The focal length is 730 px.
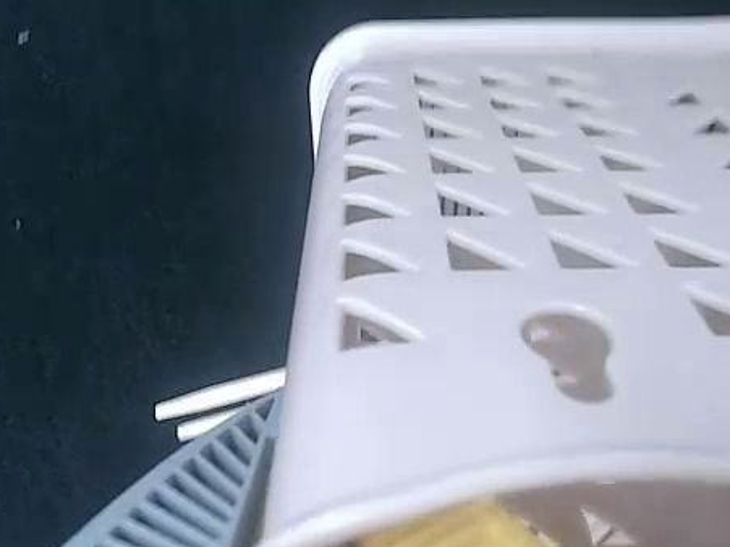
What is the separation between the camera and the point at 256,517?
102 mm

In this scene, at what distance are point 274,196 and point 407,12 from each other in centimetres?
6.5

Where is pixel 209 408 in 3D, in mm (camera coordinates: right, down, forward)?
(-49, 43, 232)

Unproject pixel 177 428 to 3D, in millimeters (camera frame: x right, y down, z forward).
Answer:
(-61, 50, 238)

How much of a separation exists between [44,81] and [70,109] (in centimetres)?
1.0

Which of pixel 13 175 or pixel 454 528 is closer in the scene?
pixel 454 528

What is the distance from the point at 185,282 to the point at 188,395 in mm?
36

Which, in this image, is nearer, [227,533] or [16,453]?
[227,533]

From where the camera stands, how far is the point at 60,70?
0.22 m

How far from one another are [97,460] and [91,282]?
0.190 ft

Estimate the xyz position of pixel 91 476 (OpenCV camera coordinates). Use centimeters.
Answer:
(-8.8, 6.5, 23.6)

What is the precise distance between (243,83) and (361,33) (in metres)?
0.04

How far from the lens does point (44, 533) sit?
0.24 metres

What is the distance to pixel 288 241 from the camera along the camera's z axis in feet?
0.73

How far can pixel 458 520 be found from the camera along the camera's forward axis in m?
0.09

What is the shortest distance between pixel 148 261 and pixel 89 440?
0.202 ft

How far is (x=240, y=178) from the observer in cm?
22.0

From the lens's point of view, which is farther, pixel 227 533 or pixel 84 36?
pixel 84 36

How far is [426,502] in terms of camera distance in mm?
76

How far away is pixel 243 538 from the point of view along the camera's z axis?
0.10 metres

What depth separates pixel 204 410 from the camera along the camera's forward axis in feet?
0.76
